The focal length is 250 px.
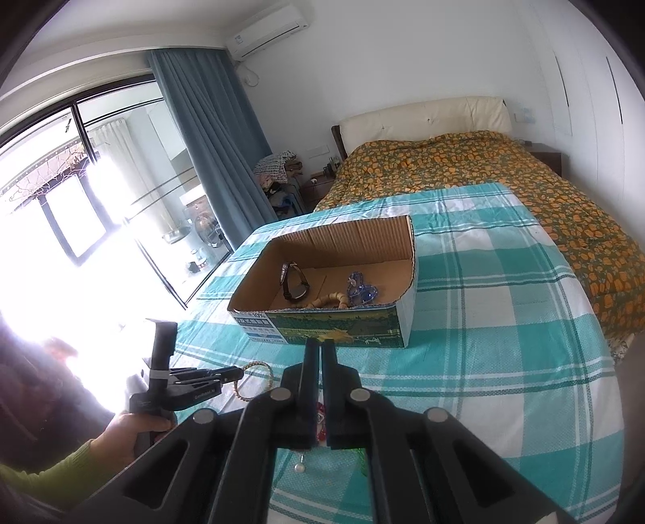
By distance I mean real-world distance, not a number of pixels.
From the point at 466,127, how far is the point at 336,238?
2.091 metres

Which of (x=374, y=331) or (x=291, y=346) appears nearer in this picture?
(x=374, y=331)

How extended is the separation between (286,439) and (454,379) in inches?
9.76

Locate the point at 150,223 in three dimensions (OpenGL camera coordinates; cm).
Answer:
(-214.2, 70.1, -258.2)

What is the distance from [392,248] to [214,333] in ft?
1.310

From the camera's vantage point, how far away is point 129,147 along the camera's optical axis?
7.074 ft

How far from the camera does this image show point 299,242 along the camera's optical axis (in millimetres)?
494

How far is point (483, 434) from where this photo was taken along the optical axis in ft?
0.565

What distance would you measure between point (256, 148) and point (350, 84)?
1.222 meters

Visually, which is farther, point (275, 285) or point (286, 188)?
point (286, 188)

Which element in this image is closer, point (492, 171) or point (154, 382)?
point (154, 382)

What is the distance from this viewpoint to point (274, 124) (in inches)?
91.31

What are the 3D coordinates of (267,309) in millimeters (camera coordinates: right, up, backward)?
(-100, -60, -477)

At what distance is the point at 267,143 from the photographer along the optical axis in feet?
8.181

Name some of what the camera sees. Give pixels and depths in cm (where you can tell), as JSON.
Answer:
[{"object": "watch", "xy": [292, 284]}, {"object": "box", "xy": [334, 327], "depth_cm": 31.7}]

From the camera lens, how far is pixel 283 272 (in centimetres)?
43.8

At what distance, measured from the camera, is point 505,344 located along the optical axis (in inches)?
9.30

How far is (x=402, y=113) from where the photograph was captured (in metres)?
1.739
